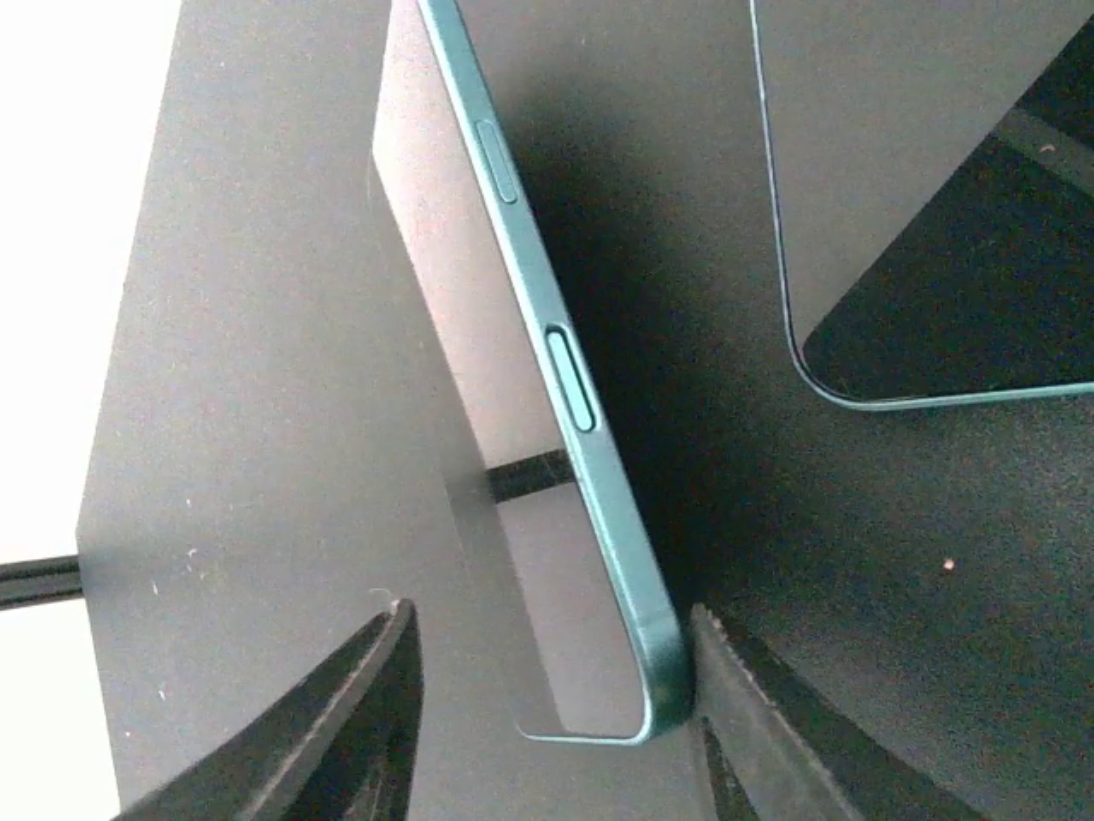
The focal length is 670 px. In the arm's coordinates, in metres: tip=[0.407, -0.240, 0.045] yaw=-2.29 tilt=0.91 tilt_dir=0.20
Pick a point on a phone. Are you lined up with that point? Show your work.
Phone: at (590, 645)
Going straight down, the gripper lands at: (585, 638)
Error right in the picture ~ 0.001 m
Error up in the picture ~ -0.002 m
Picture right, in the arm's axes = (cos(yaw), sin(yaw)) = (cos(-2.29), sin(-2.29)) = (-0.659, -0.752)
Picture up, in the arm's axes = (-sin(yaw), cos(yaw)) = (0.752, -0.659)
Move = error right * picture right + error up * picture up = 0.001 * (-0.659, -0.752) + (-0.002) * (0.752, -0.659) = (-0.002, 0.001) m
Target = tip + move = (0.407, -0.240) + (-0.002, 0.001) = (0.405, -0.239) m
Length of the move = sqrt((-0.002)**2 + 0.001**2) = 0.002 m
Lined up (within 0.02 m)? 0.002 < 0.02, so yes
